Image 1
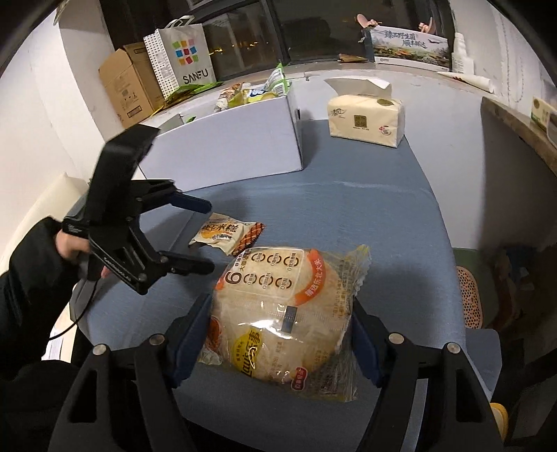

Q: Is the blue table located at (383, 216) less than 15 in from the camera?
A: yes
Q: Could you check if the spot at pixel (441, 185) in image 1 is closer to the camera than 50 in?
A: yes
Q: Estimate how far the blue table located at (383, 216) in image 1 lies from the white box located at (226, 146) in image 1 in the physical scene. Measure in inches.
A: 9.1 in
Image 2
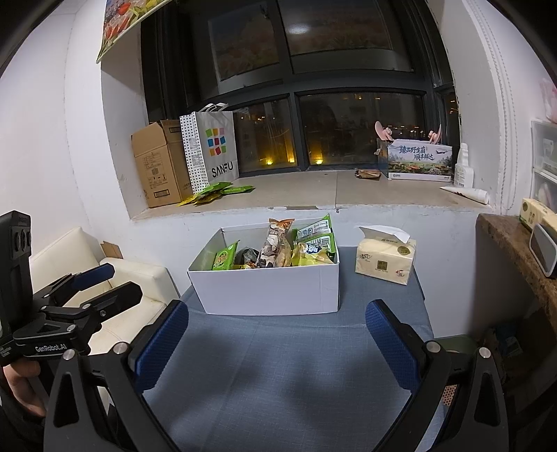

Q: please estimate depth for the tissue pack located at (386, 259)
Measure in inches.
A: 16.2 in
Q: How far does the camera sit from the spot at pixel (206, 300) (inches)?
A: 16.4 in
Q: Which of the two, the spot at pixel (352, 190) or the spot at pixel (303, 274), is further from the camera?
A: the spot at pixel (352, 190)
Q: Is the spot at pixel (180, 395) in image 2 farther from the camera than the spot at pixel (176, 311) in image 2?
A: yes
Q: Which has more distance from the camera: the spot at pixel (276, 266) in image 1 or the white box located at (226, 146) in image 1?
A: the white box located at (226, 146) in image 1
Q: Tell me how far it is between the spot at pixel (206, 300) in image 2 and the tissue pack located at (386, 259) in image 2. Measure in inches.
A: 15.4 in
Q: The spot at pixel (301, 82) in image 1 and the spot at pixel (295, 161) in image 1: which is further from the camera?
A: the spot at pixel (301, 82) in image 1
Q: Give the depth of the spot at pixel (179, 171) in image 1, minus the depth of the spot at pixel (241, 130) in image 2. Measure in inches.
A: -29.4 in
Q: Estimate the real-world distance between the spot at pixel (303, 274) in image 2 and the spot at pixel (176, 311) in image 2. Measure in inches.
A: 11.0 in
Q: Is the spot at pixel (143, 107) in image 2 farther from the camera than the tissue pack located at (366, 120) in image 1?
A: yes
